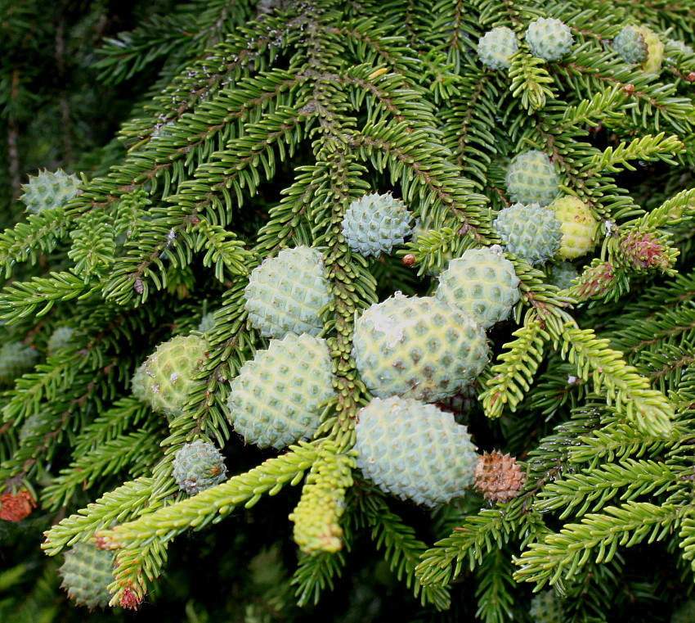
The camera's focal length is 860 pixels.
Is the breadth of the conifer branch located at (594, 541) smaller than 2.9 centimetres? (Y/N)
Y.

check: width of the immature pine cone located at (498, 476) < 3 centimetres? (Y/N)
Y.

Would a 4 centimetres slot accommodate the green pine cone located at (418, 349) widthwise? (Y/N)
Y.

